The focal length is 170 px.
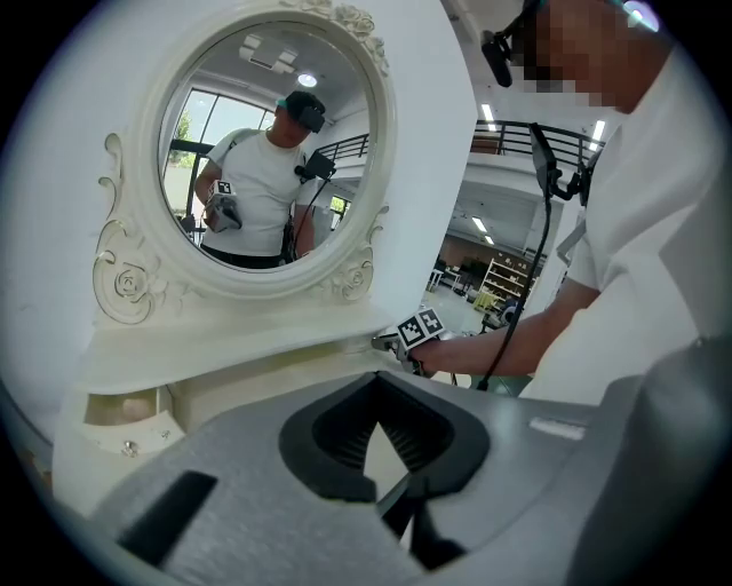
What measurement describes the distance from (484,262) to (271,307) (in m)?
5.77

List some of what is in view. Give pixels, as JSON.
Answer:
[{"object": "black railing", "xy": [517, 135]}]

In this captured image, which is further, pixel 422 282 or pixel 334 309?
pixel 422 282

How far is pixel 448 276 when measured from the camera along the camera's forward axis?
5099mm

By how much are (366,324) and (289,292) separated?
233 millimetres

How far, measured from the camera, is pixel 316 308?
475mm

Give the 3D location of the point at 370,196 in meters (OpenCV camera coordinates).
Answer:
(0.001, -0.250, 0.420)

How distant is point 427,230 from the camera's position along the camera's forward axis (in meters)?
0.79

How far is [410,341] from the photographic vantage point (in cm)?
35.6

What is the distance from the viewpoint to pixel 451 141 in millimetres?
638

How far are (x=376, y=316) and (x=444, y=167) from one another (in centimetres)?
76.1

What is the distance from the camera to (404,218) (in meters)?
0.61

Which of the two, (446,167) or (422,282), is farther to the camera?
(422,282)

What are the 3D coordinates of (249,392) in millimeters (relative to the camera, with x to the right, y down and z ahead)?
(-240, 203, 277)

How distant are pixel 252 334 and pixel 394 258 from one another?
1.776 feet

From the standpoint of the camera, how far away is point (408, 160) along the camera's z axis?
19.59 inches

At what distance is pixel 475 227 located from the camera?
4316 mm

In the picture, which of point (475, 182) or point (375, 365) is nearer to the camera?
point (375, 365)
